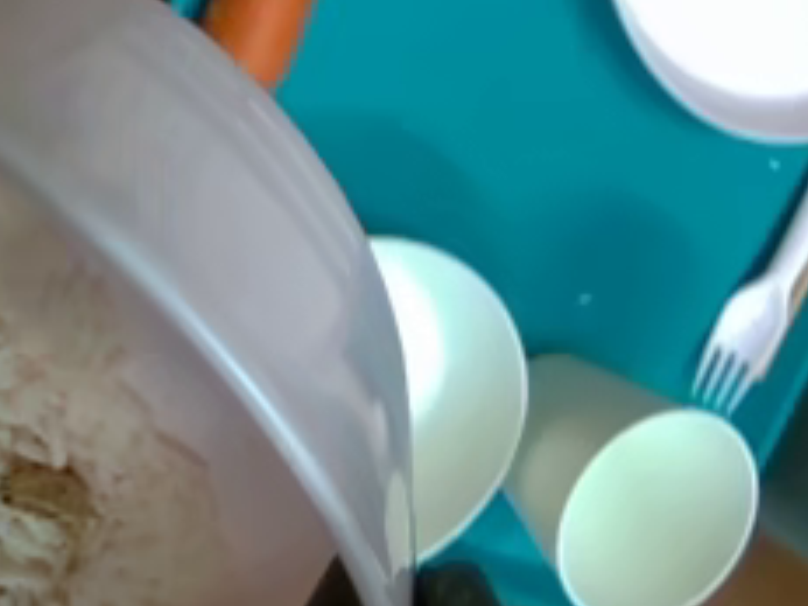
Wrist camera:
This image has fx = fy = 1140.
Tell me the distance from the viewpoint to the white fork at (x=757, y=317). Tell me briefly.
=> Its depth is about 0.464 m.
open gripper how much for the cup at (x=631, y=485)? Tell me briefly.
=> About 0.084 m, judging by the image.
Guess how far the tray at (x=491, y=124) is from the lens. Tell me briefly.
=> That's 0.411 m.
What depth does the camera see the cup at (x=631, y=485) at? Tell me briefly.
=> Depth: 0.417 m.
